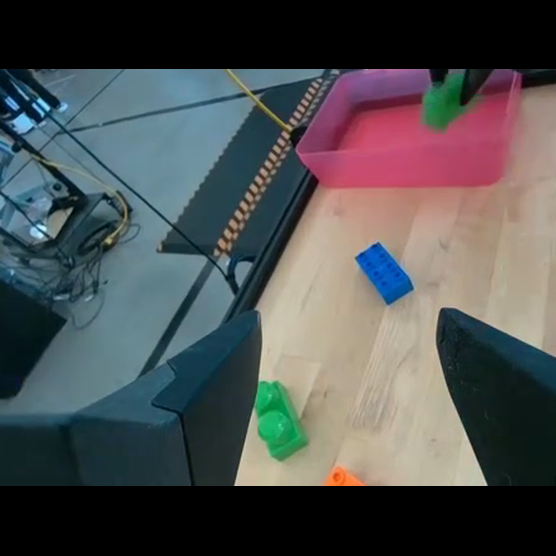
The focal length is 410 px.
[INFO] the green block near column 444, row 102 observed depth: 17 in
